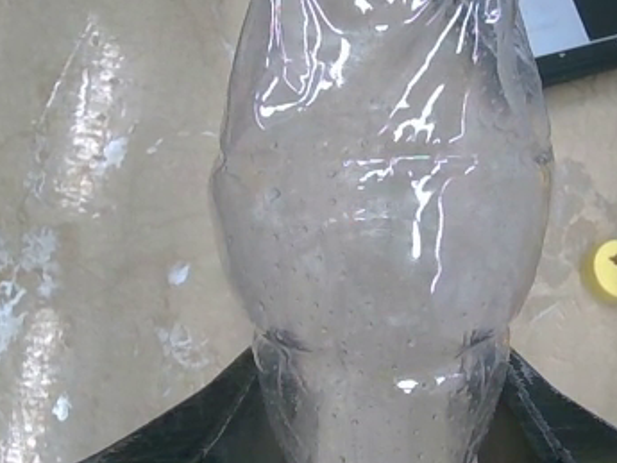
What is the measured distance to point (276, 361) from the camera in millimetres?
99

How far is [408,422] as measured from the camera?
9.0 cm

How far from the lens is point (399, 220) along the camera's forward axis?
0.285ft

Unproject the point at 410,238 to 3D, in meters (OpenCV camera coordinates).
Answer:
(0.013, 0.001, 0.087)

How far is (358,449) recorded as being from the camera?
9.1cm

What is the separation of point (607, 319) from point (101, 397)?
0.233m

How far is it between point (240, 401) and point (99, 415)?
206 millimetres

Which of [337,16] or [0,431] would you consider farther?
[0,431]

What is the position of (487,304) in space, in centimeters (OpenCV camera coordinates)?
(2.4, 1.0, 9.4)

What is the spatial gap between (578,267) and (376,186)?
276 mm

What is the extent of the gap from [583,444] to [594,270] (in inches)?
10.32

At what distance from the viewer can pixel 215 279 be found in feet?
1.012

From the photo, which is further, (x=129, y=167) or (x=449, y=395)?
(x=129, y=167)

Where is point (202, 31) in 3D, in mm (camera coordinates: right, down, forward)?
(-48, -92, 335)

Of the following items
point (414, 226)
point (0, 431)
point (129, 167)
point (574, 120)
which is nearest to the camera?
point (414, 226)

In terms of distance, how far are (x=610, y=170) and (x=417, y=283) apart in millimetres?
299

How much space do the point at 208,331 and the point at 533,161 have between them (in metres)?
0.225

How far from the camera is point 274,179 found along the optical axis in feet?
0.303

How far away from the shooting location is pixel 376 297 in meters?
0.088

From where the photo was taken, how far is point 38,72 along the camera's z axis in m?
0.320

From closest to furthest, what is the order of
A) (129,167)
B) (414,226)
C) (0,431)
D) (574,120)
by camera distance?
(414,226), (0,431), (129,167), (574,120)

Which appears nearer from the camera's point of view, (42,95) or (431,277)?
(431,277)

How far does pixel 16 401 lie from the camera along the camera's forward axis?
287 millimetres
